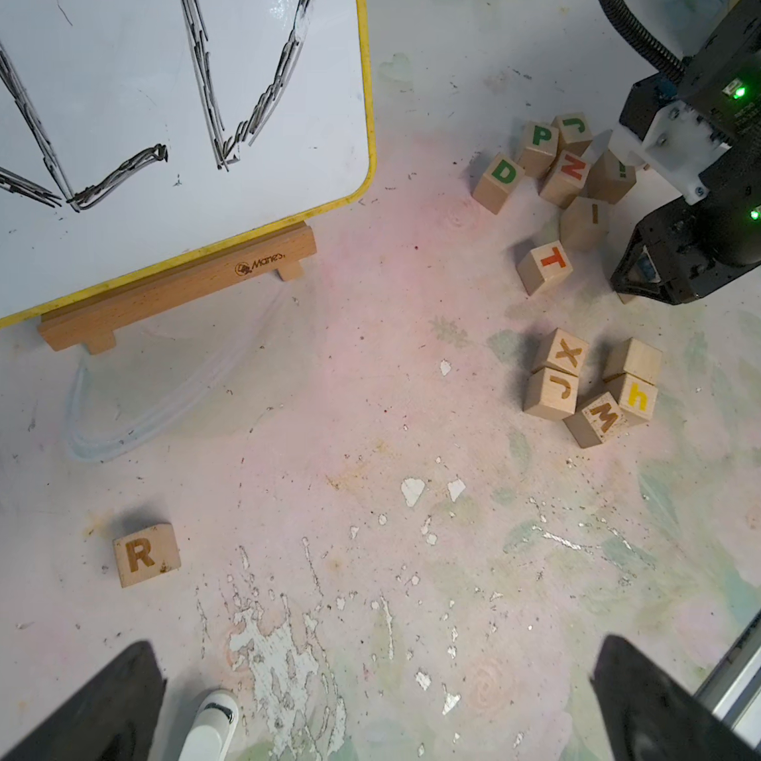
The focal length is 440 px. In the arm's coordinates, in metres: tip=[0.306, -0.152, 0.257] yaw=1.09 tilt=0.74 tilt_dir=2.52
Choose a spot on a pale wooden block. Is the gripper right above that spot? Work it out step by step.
Pale wooden block: pixel (543, 268)
Where the gripper would land: (335, 555)
Offset right in the image ≈ 0.166 m
Offset up in the image ≈ 0.211 m
Image right, in the arm's axes = (cos(yaw), sin(yaw)) = (cos(1.09), sin(1.09)) = (0.462, 0.887)
Image up, in the arm's axes = (-sin(yaw), cos(yaw)) = (-0.887, 0.462)
Move = offset right × image right + offset up × image up = 0.166 × (0.462, 0.887) + 0.211 × (-0.887, 0.462) = (-0.110, 0.245) m
New position = tip + move = (0.306, -0.152) + (-0.110, 0.245) = (0.196, 0.093) m
Distance to move = √((-0.110)² + 0.245²) = 0.269 m
Lined up (within 0.02 m)? 0.269 ≥ 0.02, so no
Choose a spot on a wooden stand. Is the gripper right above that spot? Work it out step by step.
Wooden stand: pixel (83, 323)
Where the gripper would land: (335, 555)
Offset right in the image ≈ -0.171 m
Offset up in the image ≈ 0.142 m
Image right, in the arm's axes = (cos(yaw), sin(yaw)) = (cos(1.09), sin(1.09)) = (0.462, 0.887)
Image up, in the arm's axes = (-sin(yaw), cos(yaw)) = (-0.887, 0.462)
Move = offset right × image right + offset up × image up = -0.171 × (0.462, 0.887) + 0.142 × (-0.887, 0.462) = (-0.205, -0.086) m
New position = tip + move = (0.306, -0.152) + (-0.205, -0.086) = (0.101, -0.238) m
Distance to move = √((-0.205)² + (-0.086)²) = 0.222 m
Lined up (within 0.02 m)? 0.222 ≥ 0.02, so no
